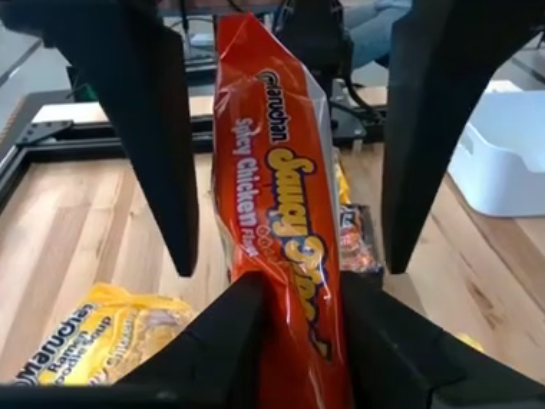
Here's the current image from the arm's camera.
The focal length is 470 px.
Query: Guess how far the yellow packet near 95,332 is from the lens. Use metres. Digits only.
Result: 0.321
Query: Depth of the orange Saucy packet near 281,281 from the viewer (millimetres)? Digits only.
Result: 97
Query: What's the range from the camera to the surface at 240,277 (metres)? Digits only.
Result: 0.100
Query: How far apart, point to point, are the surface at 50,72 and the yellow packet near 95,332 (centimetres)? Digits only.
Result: 354.0
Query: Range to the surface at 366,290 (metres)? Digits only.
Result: 0.094
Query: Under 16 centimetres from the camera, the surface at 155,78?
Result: yes
